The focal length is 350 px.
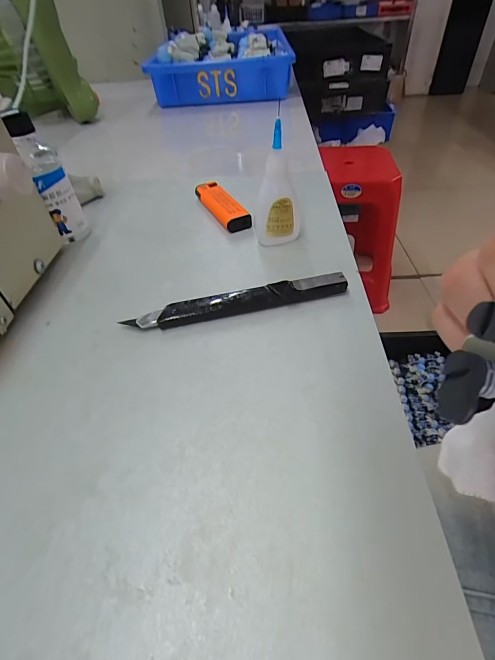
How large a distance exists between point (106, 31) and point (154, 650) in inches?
36.19

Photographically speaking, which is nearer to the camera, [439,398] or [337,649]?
[337,649]

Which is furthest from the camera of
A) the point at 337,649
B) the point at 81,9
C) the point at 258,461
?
the point at 81,9

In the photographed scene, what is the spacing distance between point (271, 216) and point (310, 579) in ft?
0.724

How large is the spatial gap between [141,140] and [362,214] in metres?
0.724

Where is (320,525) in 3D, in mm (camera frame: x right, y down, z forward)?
(29, 78, 139)

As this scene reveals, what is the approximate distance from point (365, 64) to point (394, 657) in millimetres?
1601

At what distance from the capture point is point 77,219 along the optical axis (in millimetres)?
295

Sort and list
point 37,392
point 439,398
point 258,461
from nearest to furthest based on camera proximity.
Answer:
point 258,461 → point 37,392 → point 439,398

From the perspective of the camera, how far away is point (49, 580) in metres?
0.132

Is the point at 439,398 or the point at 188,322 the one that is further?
the point at 439,398

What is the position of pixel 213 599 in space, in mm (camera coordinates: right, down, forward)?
(-12, 95, 125)

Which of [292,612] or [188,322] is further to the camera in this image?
[188,322]

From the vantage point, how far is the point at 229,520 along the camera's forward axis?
142 millimetres

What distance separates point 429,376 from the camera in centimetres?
98.6

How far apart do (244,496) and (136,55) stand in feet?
2.886

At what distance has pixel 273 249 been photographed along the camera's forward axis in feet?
0.909

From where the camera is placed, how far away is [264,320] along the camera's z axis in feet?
0.724

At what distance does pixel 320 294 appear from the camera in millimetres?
228

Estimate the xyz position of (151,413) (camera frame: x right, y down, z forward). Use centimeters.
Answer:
(-4.9, 4.2, 17.9)

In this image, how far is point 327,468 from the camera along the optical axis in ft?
0.503

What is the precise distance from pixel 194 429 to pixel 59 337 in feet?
0.375

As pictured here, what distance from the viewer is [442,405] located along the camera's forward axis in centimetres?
93.2
